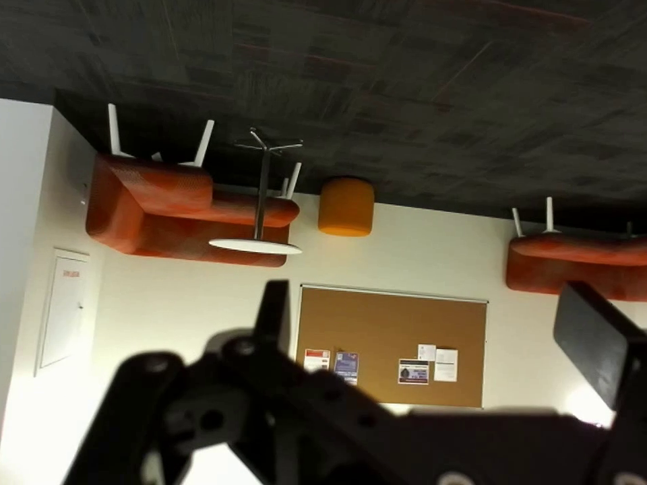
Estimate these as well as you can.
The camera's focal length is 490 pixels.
Q: Okay, the brown cork board located at column 379, row 331 versus the surface at column 355, row 170: which one's closer to the camera?
A: surface at column 355, row 170
Q: Compare the depth of the surface at column 160, row 128 and the surface at column 552, row 366. Which is farther?
A: surface at column 552, row 366
Q: Can you tell how far the orange stool located at column 347, row 208 is from the camera, in metres?
A: 4.22
Q: What depth does the camera see the surface at column 209, row 281 at, in metres?
A: 4.27
Q: Tell me: the surface at column 224, row 306 or the surface at column 644, row 466, which is nearer the camera?
A: surface at column 644, row 466
Q: How far off is the orange stool located at column 347, row 208 from the surface at column 209, row 281, in metres?
A: 1.35
